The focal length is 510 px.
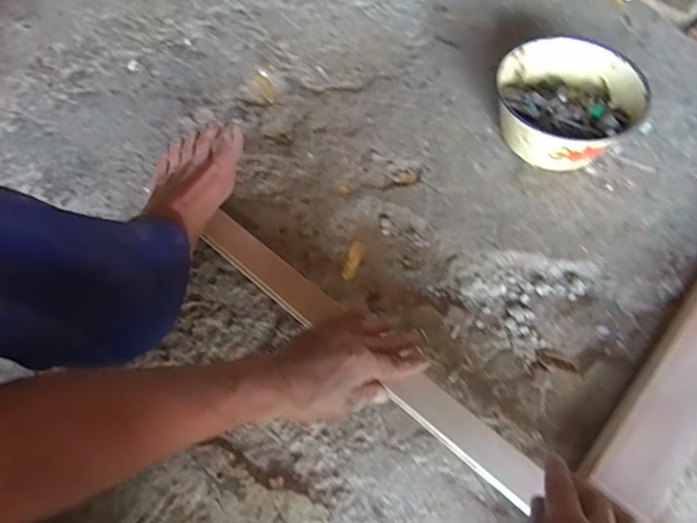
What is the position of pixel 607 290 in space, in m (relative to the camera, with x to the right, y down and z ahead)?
(0.305, 0.034, 0.606)

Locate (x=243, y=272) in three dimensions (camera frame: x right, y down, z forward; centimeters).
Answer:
(-12.6, 1.3, 61.7)

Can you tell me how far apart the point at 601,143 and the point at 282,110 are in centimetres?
43.4

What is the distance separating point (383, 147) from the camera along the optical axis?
71.6 centimetres

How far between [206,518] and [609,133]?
60.3 centimetres

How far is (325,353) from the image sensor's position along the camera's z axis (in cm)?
46.2

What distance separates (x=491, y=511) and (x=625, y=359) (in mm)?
221

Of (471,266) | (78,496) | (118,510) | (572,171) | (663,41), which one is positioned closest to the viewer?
(78,496)

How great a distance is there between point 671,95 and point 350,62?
480mm

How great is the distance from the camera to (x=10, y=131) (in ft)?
2.433

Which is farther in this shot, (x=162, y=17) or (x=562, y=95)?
(x=162, y=17)

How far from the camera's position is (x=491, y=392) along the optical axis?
1.806 feet

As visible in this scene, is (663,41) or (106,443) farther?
(663,41)

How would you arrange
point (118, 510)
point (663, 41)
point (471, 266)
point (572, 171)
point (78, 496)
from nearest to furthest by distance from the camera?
1. point (78, 496)
2. point (118, 510)
3. point (471, 266)
4. point (572, 171)
5. point (663, 41)

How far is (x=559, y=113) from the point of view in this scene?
0.643m

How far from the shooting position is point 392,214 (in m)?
0.667

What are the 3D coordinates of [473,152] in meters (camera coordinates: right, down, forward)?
(0.172, -0.150, 0.706)

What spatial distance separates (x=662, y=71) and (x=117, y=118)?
822 mm

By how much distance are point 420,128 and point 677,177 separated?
34.3 cm

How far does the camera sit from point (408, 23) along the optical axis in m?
0.847

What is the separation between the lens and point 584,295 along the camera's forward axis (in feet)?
2.000

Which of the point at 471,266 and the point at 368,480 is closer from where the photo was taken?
the point at 368,480

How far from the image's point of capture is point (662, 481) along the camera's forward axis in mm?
473
